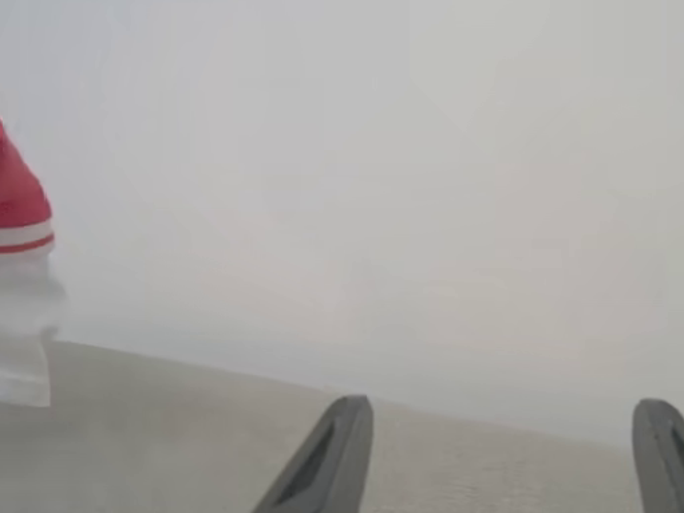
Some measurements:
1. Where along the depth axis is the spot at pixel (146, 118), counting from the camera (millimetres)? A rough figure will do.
669
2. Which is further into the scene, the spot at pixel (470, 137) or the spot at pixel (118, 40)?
spot at pixel (118, 40)
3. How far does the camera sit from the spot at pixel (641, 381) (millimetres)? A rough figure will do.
523
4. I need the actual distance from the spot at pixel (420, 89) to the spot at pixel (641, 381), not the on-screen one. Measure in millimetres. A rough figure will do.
304
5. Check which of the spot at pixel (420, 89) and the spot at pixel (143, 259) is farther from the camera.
spot at pixel (143, 259)
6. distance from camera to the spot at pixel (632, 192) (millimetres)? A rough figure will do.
490
